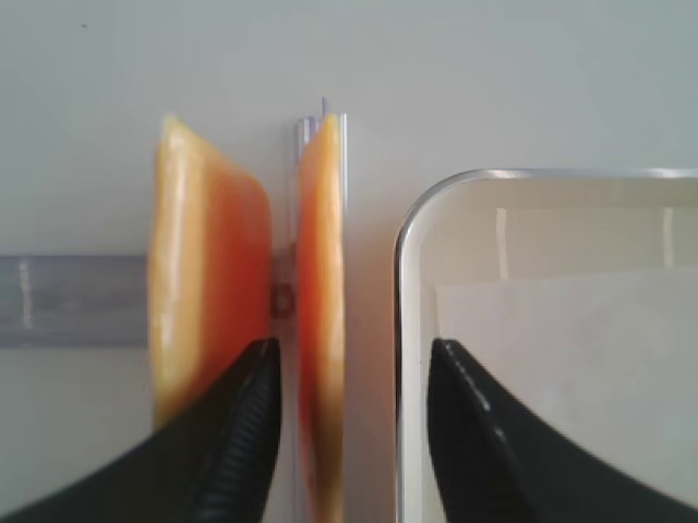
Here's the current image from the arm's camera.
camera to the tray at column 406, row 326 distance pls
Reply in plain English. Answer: I'd estimate 18.7 cm.
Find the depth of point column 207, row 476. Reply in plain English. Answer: That's 6.6 cm.
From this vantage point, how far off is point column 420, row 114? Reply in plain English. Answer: The camera is 19.6 cm from point column 420, row 114.
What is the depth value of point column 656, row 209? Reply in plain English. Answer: That's 19.4 cm.
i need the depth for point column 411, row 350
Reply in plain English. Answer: Its depth is about 19.1 cm.
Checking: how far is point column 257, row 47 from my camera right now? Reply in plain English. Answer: Around 19.8 cm.
